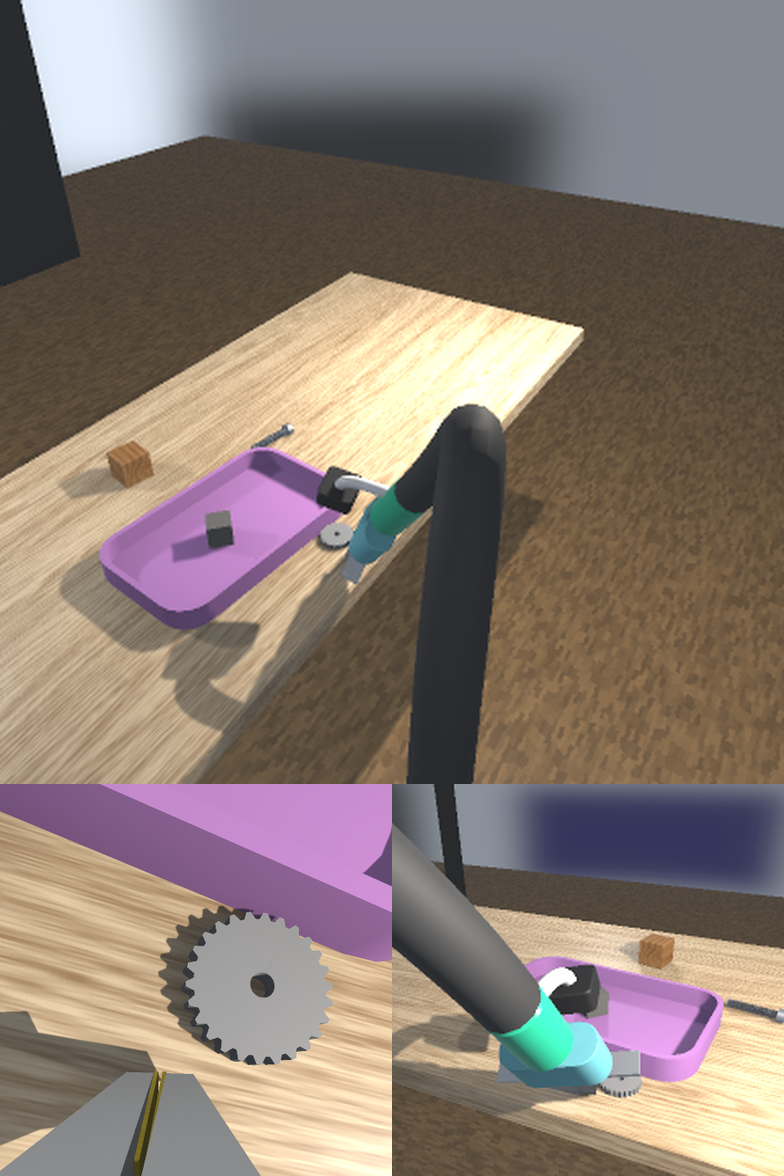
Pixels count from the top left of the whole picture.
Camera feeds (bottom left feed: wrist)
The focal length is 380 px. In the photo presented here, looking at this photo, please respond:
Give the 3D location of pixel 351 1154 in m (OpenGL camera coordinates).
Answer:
(0.046, -0.051, -0.110)

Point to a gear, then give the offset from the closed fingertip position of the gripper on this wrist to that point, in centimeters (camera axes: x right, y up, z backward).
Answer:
(235, 1000), offset (2.0, 2.0, -0.9)

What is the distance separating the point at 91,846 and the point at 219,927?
1.78 inches

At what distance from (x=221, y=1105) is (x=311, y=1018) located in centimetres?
3.6

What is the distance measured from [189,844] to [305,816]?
0.057 m

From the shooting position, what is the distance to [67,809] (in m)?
0.099

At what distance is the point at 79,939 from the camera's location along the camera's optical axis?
0.107 m

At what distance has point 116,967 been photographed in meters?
0.108

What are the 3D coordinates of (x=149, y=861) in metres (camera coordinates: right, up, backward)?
(-0.013, 0.035, -0.110)

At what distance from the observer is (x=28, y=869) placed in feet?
0.356

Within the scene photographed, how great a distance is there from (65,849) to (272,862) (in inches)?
2.42

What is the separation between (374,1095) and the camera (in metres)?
0.116

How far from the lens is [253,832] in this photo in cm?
9.3

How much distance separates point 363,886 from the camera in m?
0.096

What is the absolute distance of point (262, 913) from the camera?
0.117 meters
